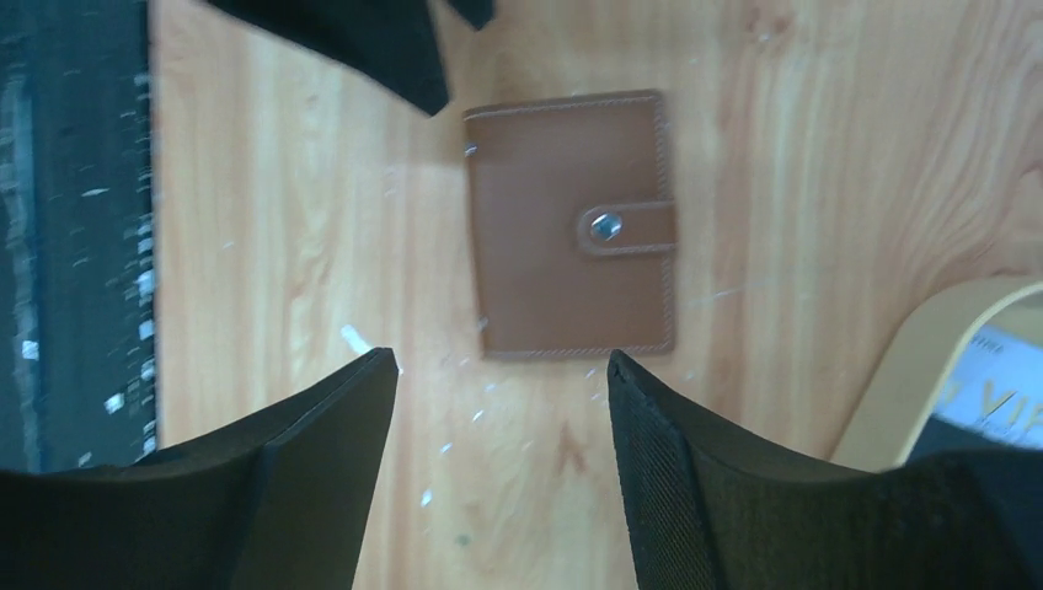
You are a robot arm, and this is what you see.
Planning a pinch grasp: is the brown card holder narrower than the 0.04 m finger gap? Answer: No
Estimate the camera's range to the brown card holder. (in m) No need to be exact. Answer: 0.23 m
